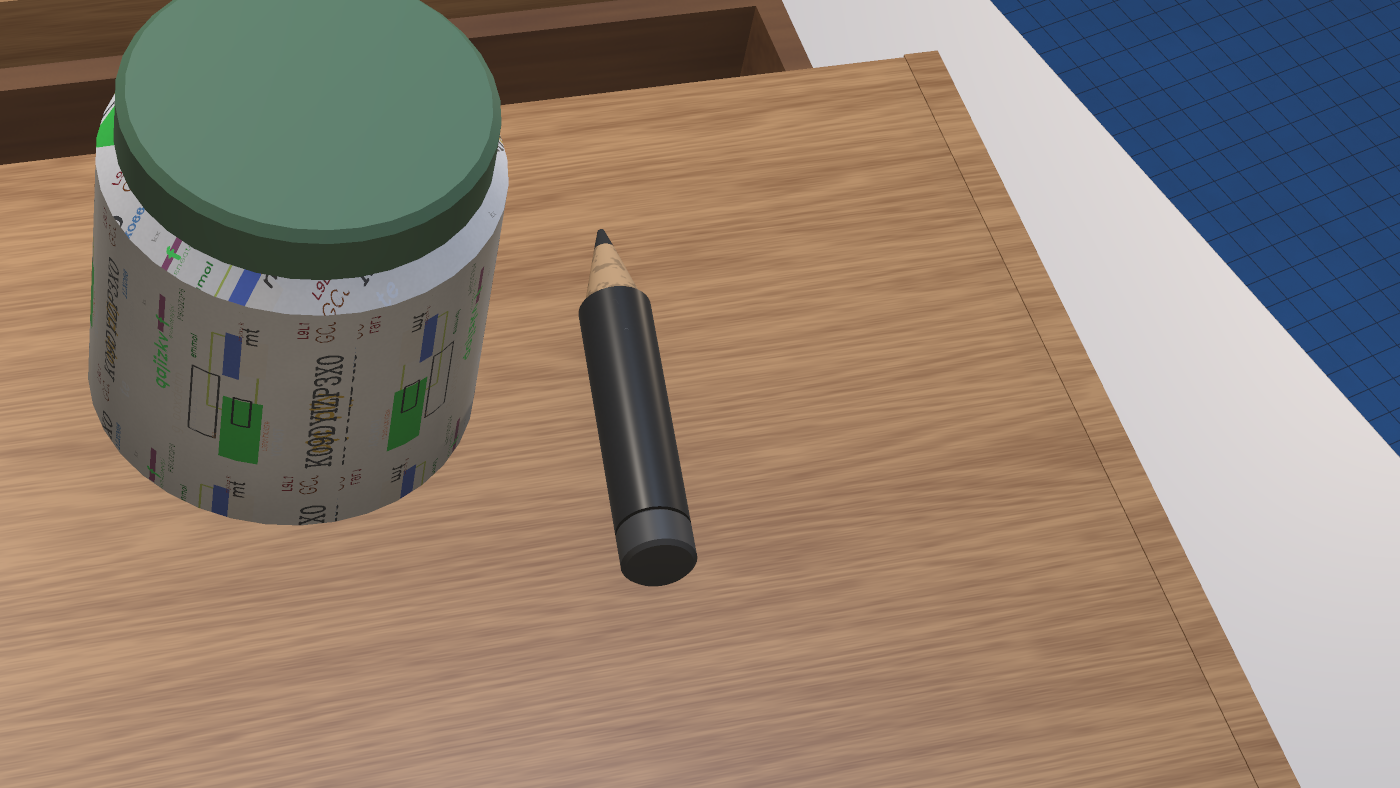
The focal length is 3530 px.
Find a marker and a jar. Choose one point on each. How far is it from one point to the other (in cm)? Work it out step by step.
Marker: at (634, 425), depth ≈ 79.9 cm
Jar: at (294, 252), depth ≈ 71.7 cm
Difference across the image ≈ 7.6 cm
Depth difference = 79.9 - 71.7 = 8.2 cm
Distance = √(difference across the image² + depth difference²) = √(7.6² + 8.2²) = 11.2 cm
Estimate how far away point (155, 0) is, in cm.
91.3
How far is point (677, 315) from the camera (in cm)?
84.6
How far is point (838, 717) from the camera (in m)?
0.78
